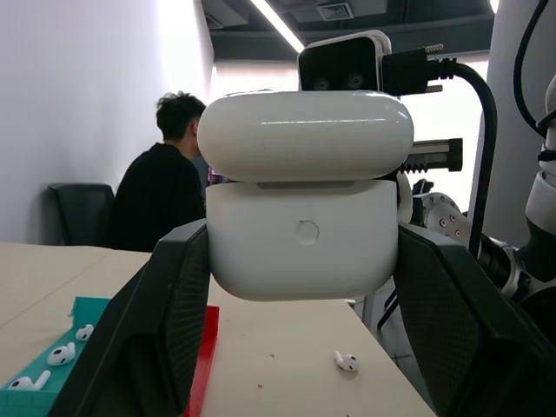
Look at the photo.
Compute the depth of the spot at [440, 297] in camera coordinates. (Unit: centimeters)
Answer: It's about 7.0cm away.
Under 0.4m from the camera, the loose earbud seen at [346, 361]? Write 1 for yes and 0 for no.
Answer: 1
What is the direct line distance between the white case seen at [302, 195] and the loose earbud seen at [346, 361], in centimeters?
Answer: Approximately 30.5cm.
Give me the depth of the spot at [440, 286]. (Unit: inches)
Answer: 2.8in from the camera.
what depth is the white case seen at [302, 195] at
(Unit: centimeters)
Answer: The white case seen at [302, 195] sits about 8.8cm away.
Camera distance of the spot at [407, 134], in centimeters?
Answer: Close to 8.1cm.
